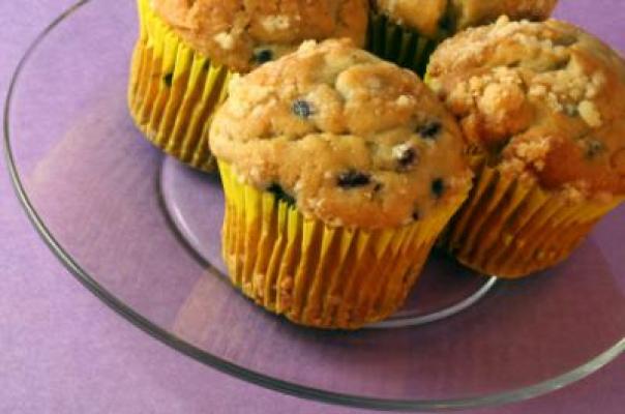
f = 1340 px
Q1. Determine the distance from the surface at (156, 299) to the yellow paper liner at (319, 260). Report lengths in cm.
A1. 4.8 cm

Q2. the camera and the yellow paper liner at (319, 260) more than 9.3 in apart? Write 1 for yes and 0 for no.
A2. 1

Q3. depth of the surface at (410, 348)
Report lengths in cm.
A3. 38.8 cm

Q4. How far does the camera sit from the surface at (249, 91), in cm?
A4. 36.6 cm

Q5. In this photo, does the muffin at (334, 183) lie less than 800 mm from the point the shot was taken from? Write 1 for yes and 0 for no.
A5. 1

